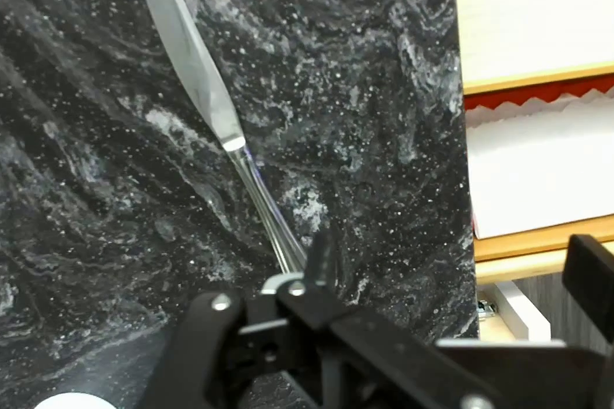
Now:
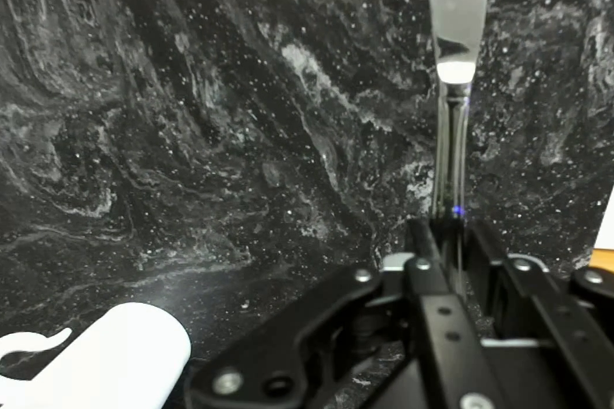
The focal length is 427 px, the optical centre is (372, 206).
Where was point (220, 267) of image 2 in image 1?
[138, 333]
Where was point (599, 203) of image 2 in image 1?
[461, 185]
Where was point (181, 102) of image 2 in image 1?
[62, 183]
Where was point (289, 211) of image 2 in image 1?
[191, 261]
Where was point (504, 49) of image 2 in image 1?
[337, 75]
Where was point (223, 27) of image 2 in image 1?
[86, 108]
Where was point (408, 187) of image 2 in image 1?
[294, 211]
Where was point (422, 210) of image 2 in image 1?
[313, 229]
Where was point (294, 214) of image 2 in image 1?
[197, 263]
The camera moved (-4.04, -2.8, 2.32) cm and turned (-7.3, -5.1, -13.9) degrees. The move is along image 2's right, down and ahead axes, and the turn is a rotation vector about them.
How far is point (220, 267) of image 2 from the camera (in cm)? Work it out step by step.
In image 1: (138, 333)
Lens distortion: small
Corrected for the turn = (138, 333) rotated by (7.3, 5.1, 13.9) degrees = (174, 221)
Shift in x = 174 - 220 = -46 px
Pixels from centre = 174 - 372 = -198 px
Depth = (focal length × move right - pixels from centre × move ahead) / shift = (427 × (-4.04) - (-198) × 2.32) / (-46) = (-1725.08 - (-459.36)) / (-46) = -1265.72 / (-46) = 27.5 cm
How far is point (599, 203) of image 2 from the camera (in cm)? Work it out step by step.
In image 1: (461, 185)
Lens distortion: small
Corrected for the turn = (461, 185) rotated by (7.3, 5.1, 13.9) degrees = (512, 157)
Shift in x = 512 - 599 = -87 px
Pixels from centre = 512 - 372 = 140 px
Depth = (focal length × move right - pixels from centre × move ahead) / shift = (427 × (-4.04) - 140 × 2.32) / (-87) = (-1725.08 - 324.8) / (-87) = -2049.88 / (-87) = 23.6 cm
